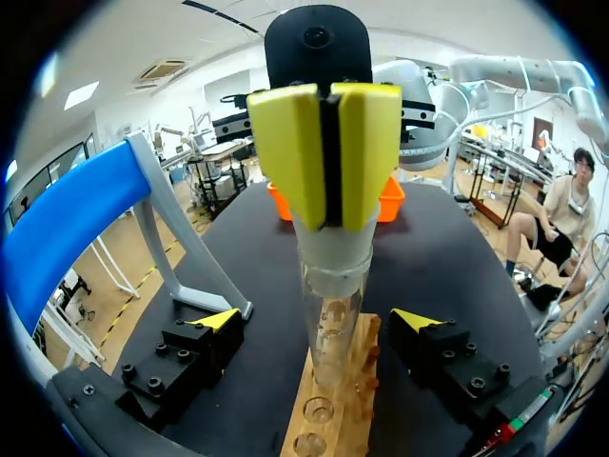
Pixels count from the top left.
### Which is at less depth: the wooden rack at x=336, y=410 or pixel x=240, y=90?
wooden rack at x=336, y=410

### Which is at less depth: pixel x=186, y=118 or pixel x=299, y=329?
pixel x=299, y=329

### Which is at less depth: pixel x=464, y=172 or pixel x=364, y=325?
pixel x=364, y=325

### Which is at less depth: pixel x=441, y=195 or pixel x=461, y=173?
pixel x=441, y=195

